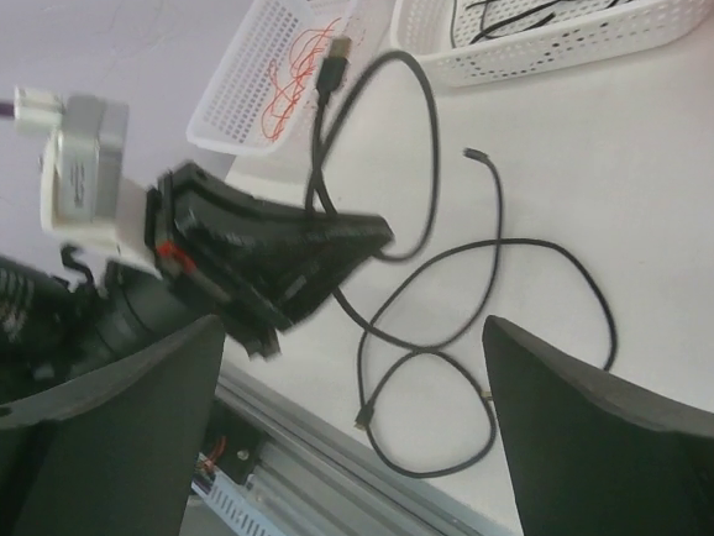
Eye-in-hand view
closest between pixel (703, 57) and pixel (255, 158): pixel (703, 57)
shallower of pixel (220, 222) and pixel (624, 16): pixel (220, 222)
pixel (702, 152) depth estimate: 0.431 m
